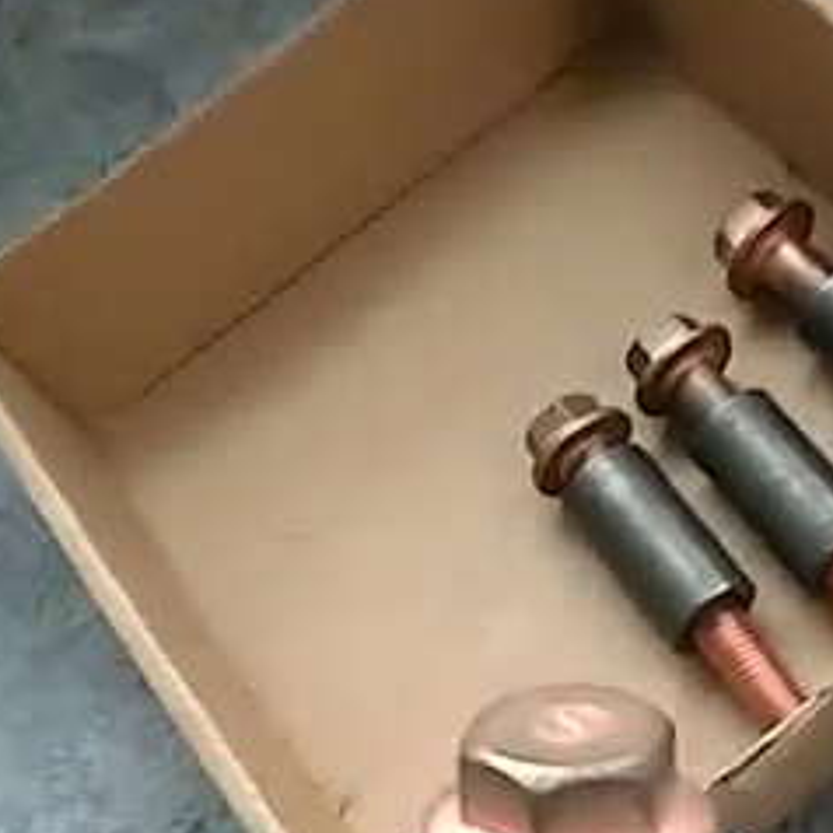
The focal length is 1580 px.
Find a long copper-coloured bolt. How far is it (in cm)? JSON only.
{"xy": [673, 565], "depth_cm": 26.5}
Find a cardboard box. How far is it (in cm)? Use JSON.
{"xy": [260, 372], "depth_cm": 31.4}
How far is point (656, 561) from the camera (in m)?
0.267
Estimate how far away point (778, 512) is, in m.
0.266
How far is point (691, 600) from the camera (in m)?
0.262
